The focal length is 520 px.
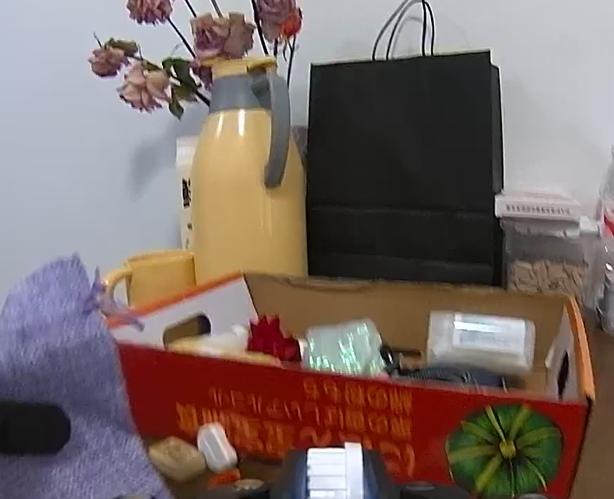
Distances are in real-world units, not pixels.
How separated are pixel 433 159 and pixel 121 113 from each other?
674mm

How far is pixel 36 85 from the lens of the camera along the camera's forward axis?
111.6cm

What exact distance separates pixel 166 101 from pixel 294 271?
1.072 ft

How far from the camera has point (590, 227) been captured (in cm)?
52.1

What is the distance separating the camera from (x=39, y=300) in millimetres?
176

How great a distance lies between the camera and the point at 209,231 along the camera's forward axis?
1.995ft

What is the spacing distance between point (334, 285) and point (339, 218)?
209mm

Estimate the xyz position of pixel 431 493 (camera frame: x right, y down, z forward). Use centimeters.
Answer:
(2.4, 4.6, 9.0)

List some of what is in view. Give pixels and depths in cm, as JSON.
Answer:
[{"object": "white plug", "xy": [218, 446], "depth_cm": 28.6}, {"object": "yellow mug", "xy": [153, 275], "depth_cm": 62.7}, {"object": "black paper bag", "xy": [402, 168], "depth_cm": 65.0}, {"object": "red cardboard box", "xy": [402, 422], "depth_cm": 24.9}, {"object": "yellow jug", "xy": [248, 196], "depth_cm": 58.7}, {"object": "tan block", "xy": [178, 456], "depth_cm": 28.8}]

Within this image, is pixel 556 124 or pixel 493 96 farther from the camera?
pixel 556 124

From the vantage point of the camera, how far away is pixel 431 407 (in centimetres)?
24.1

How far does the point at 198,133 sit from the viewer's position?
921 millimetres

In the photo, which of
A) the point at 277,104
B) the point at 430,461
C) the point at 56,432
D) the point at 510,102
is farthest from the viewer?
the point at 510,102

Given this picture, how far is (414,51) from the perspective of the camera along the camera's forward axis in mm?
725

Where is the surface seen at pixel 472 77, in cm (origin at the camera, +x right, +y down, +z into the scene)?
(19.4, -21.2, 58.3)

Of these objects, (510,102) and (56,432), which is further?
(510,102)

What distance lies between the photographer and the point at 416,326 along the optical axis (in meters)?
0.474

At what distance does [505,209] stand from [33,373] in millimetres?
502
